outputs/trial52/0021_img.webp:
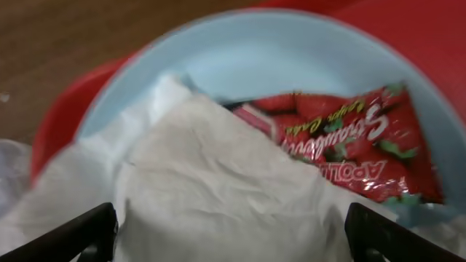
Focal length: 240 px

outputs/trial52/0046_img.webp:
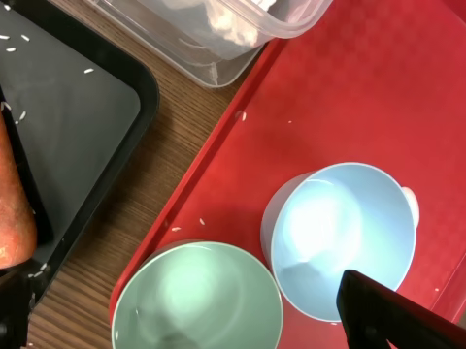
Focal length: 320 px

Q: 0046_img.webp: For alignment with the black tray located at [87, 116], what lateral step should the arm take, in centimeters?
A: Left: 7.5 centimetres.
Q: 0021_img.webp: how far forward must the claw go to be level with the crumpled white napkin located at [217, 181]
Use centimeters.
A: 1.0 centimetres.
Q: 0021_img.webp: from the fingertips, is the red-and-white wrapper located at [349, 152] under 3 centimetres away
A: No.
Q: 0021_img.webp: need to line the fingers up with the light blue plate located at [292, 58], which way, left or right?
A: Right.
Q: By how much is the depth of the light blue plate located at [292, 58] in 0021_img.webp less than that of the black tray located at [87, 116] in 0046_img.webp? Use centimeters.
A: 10.7 centimetres.
